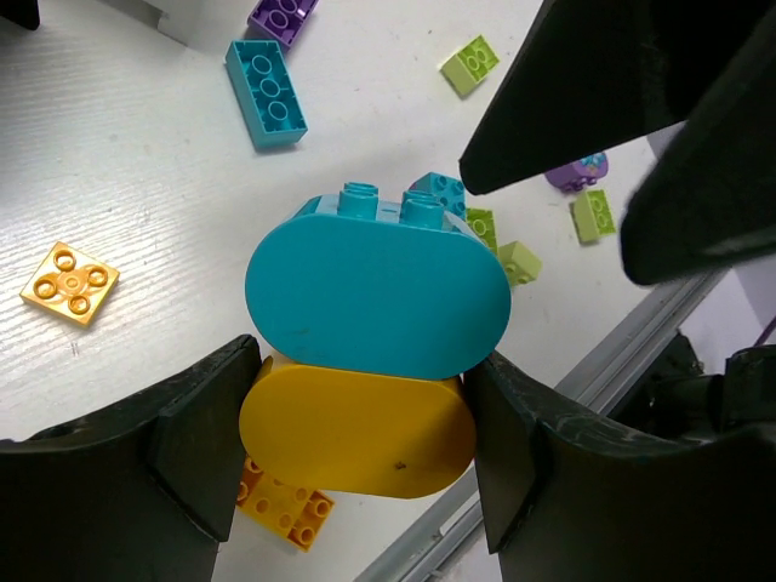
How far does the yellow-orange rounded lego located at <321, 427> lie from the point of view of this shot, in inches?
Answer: around 4.8 inches
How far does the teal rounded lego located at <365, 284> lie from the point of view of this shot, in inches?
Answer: around 4.4 inches
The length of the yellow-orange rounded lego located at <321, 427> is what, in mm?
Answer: around 61 millimeters
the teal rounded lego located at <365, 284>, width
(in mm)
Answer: around 61 millimeters
